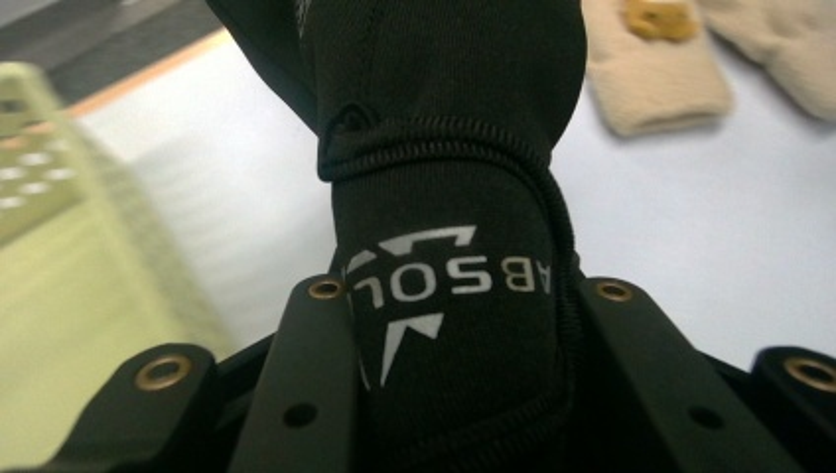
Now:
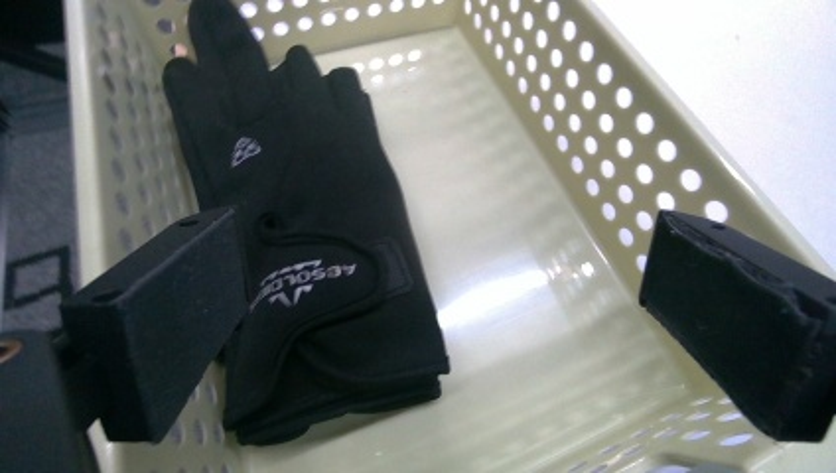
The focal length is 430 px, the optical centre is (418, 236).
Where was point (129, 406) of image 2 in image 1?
on the gripper
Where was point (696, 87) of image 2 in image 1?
hidden
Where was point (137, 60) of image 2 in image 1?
out of view
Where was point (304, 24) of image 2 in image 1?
out of view
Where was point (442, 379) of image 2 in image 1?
out of view
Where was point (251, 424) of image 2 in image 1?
out of view
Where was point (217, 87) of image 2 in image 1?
out of view
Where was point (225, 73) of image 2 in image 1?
out of view
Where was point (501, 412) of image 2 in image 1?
out of view
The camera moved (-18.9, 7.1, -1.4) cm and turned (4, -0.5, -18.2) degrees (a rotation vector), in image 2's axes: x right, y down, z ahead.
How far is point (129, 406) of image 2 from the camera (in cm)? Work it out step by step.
Match in image 1: it moves with the camera, so can't triangulate
Depth by eye ~ 6.3 cm
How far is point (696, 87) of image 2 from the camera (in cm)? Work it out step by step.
Match in image 1: hidden, so can't triangulate
Depth by eye ~ 29.1 cm
